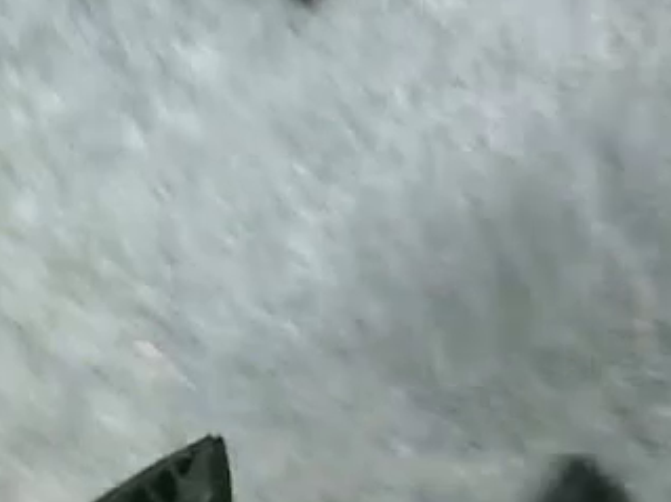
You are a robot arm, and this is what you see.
The surface at (476, 387) sits 19.3 centimetres from the camera.
The surface at (165, 7) has a depth from the camera of 17.4 centimetres.
By my estimate, the surface at (55, 103) is 17.4 centimetres from the camera.
The distance between the lens and the surface at (398, 30) is 18.0 centimetres.
The surface at (169, 322) lies at roughly 18.3 centimetres from the camera.
The distance from the camera to the surface at (205, 351) is 18.5 centimetres.
